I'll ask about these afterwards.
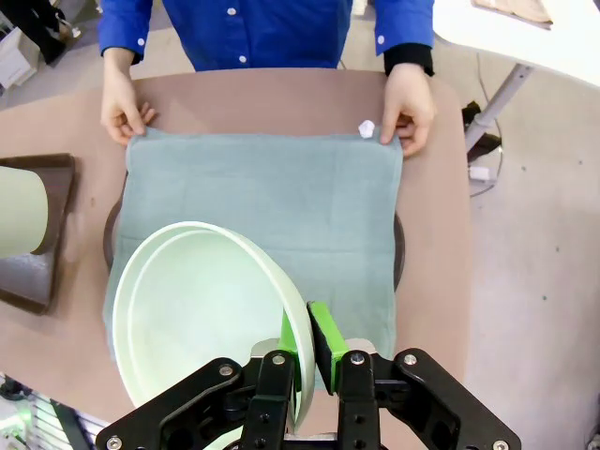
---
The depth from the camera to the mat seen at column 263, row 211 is 18.0 inches.
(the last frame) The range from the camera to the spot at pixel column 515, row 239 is 51.0 inches.
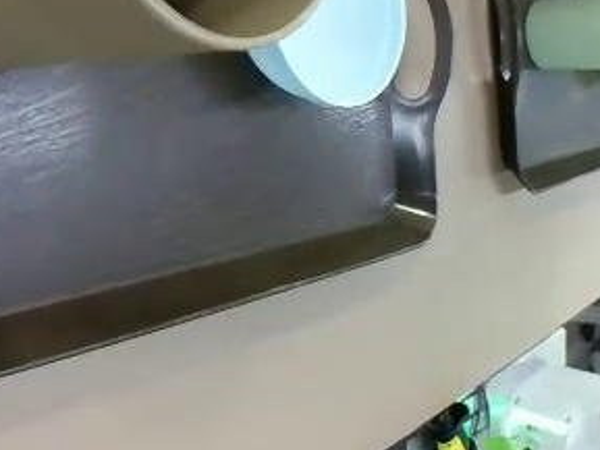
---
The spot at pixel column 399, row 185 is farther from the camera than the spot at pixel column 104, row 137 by 6.7 inches.
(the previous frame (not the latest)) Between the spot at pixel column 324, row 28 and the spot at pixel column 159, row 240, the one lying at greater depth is the spot at pixel column 324, row 28.
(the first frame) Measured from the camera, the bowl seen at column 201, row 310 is 6.9 inches away.
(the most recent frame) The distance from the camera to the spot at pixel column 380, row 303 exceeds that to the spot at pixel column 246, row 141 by 4.1 inches.
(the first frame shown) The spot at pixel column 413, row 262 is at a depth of 17.1 inches.
